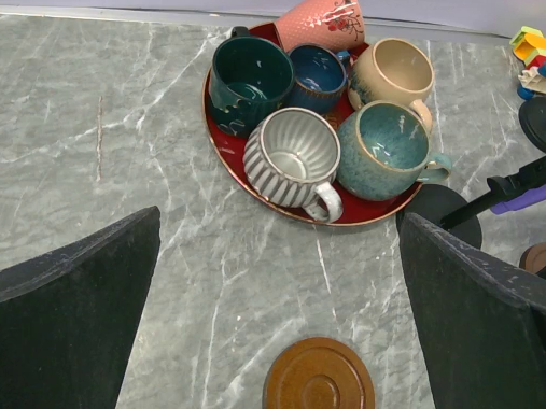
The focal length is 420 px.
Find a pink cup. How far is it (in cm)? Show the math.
Location: (330, 22)
Edge pixels: (279, 39), (361, 11)
Size in the image = sqrt((361 - 279)^2 + (39 - 11)^2) = 87 px
Physical size ≈ 10.6 cm
Distance = focal length * physical size / size in the image = 420 * 10.6 / 87 = 51.2 cm
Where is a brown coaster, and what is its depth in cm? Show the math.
Location: (317, 383)
Edge pixels: (266, 382), (371, 382)
Size in the image = 371 - 266 = 105 px
Physical size ≈ 10.5 cm
Distance = focal length * physical size / size in the image = 420 * 10.5 / 105 = 42.0 cm
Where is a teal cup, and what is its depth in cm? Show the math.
Location: (391, 135)
Edge pixels: (370, 102), (401, 192)
Size in the image = sqrt((401 - 370)^2 + (192 - 102)^2) = 95 px
Physical size ≈ 10.5 cm
Distance = focal length * physical size / size in the image = 420 * 10.5 / 95 = 46.4 cm
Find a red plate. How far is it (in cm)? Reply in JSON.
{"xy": [360, 211], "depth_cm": 49.4}
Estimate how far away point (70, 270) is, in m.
0.092
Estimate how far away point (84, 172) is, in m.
0.434
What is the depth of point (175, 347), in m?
0.386
